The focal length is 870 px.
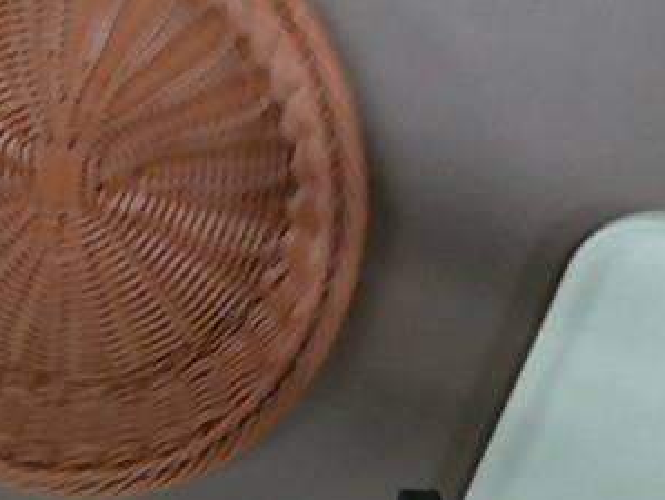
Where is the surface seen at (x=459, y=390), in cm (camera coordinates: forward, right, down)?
(41.6, 5.7, 6.5)

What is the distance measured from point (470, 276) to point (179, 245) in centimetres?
13.4

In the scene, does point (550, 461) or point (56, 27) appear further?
point (550, 461)

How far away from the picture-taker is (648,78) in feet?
1.22

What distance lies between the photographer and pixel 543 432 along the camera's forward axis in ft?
1.36

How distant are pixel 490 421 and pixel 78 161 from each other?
228 mm

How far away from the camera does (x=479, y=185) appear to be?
39.1 centimetres

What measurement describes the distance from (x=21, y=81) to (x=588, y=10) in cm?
25.2

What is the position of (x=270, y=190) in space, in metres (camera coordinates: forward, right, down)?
(0.389, -0.029, -0.027)

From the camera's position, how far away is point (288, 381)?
1.201 feet

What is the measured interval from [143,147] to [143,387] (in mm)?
119

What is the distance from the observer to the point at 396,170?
1.291 feet

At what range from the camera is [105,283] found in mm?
412

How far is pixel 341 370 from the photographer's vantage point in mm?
421

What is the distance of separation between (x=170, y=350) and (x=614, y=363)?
203 mm

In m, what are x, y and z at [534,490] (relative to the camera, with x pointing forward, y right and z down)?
(0.421, 0.092, 0.112)

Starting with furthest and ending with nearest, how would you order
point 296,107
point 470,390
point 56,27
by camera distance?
point 470,390, point 56,27, point 296,107

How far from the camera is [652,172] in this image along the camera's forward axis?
380 millimetres

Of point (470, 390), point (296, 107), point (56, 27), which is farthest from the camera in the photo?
point (470, 390)

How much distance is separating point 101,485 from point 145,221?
0.409 feet

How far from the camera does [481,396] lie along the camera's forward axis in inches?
16.34

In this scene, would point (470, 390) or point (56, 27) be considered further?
point (470, 390)
